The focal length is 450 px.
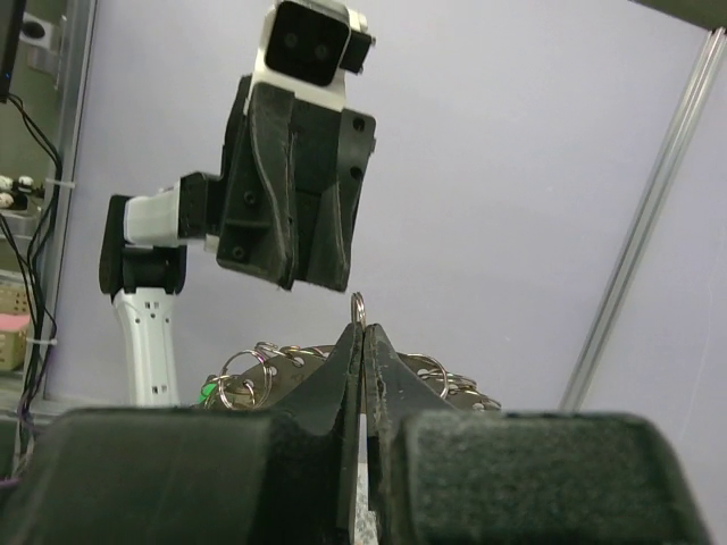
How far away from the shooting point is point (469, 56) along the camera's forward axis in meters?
0.743

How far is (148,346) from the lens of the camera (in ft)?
1.685

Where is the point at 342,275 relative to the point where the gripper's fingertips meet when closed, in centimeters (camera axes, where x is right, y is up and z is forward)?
(-1.0, 2.0, 4.5)

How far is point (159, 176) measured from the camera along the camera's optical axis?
70.2cm

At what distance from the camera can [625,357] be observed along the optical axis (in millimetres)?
861

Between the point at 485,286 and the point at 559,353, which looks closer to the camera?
the point at 485,286

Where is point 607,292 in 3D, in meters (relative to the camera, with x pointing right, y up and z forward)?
(0.492, -0.030, 0.907)

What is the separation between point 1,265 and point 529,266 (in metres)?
1.227

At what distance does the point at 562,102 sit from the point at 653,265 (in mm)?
355

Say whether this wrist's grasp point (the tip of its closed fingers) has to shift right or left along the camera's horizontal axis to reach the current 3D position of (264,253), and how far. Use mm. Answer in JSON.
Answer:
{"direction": "left", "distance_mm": 49}

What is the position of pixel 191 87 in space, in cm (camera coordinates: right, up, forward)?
(-27.1, 29.2, 68.0)

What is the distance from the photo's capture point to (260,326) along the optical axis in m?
0.800

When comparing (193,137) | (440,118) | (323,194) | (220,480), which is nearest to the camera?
(220,480)

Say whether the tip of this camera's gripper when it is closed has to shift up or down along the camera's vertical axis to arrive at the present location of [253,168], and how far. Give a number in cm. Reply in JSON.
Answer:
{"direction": "up", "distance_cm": 7.6}

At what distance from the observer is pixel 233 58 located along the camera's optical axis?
680mm

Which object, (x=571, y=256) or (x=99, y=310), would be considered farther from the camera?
(x=571, y=256)

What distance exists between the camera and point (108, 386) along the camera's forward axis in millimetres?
771

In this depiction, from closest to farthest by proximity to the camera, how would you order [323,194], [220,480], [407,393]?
[220,480] < [407,393] < [323,194]

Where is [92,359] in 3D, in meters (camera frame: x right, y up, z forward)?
(-0.471, -0.140, 0.755)

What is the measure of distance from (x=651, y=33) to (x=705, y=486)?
76.8cm

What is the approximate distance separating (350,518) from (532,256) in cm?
85.6

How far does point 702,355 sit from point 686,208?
0.889 feet

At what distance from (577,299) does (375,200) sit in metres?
0.468

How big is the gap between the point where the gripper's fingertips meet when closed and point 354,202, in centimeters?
10.5

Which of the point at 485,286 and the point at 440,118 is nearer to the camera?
the point at 440,118

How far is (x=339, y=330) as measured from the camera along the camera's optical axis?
2.718 feet

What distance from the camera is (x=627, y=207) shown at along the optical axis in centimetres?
86.9
